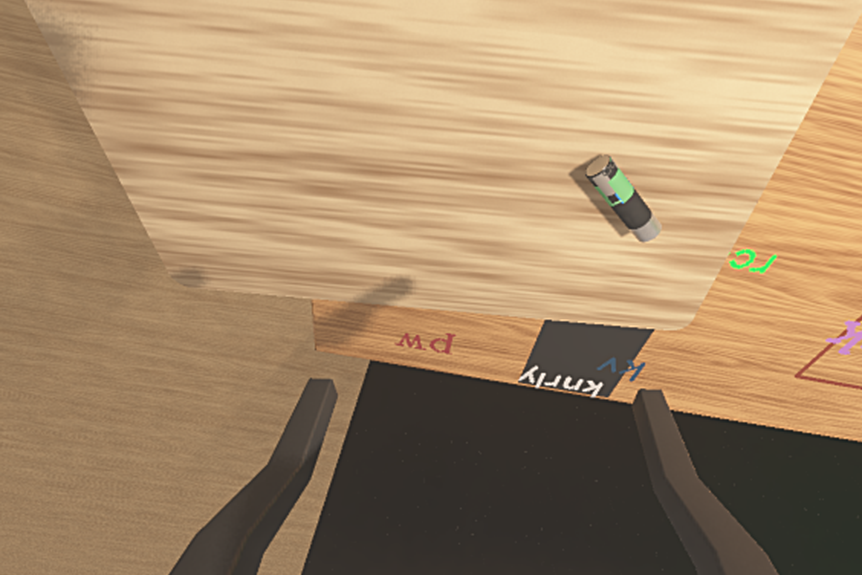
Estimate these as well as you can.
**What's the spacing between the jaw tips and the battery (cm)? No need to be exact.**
12 centimeters

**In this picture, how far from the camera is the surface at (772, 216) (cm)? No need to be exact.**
23 centimeters

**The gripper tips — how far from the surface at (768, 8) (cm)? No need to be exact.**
18 centimeters

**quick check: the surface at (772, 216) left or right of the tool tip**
right

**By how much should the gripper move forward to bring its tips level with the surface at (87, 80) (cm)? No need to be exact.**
13 centimeters

